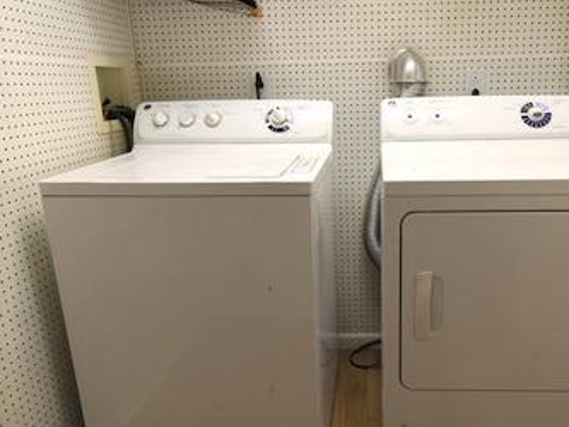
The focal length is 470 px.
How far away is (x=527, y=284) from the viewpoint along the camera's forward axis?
1140 millimetres

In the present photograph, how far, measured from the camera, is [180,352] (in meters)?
1.37

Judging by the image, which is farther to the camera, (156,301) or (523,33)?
(523,33)

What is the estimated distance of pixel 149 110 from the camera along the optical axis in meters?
1.94

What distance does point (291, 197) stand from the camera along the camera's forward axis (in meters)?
1.20

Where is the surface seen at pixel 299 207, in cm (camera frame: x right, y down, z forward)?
(5, -1, 120)

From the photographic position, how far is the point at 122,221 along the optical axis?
1.29m

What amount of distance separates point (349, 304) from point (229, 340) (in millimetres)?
995

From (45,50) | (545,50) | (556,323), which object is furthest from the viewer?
(545,50)

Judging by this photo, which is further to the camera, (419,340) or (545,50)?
(545,50)

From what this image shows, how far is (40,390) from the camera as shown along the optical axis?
4.72ft

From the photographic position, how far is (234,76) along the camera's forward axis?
210 centimetres

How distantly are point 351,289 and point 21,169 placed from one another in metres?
1.38

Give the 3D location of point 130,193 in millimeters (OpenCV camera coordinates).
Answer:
(-378, -46, 1269)

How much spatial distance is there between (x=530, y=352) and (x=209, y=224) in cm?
92

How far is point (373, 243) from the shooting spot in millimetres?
2009

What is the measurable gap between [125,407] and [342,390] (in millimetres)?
876

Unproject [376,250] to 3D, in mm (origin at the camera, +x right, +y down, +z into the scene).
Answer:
(407, 161, 1996)

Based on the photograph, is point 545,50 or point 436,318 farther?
point 545,50

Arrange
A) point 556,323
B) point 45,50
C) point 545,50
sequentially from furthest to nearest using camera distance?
1. point 545,50
2. point 45,50
3. point 556,323

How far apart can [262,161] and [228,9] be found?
85 centimetres

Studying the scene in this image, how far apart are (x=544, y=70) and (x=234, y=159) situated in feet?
4.30

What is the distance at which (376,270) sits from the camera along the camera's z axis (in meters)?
2.13
